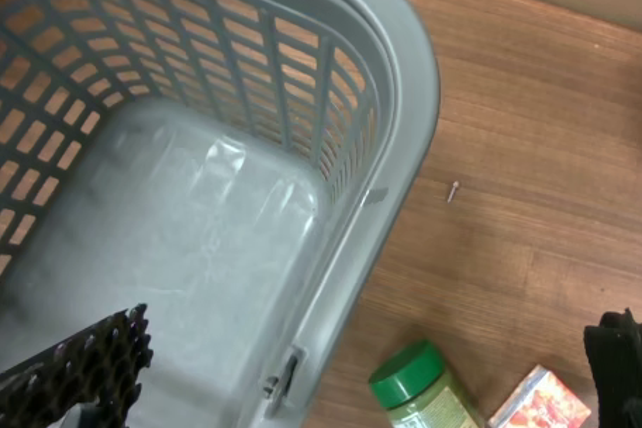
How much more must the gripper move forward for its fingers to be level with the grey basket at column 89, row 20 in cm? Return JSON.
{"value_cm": 27.5}

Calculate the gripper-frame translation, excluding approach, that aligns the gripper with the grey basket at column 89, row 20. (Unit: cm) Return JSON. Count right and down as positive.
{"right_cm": -20.2, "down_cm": -3.0}

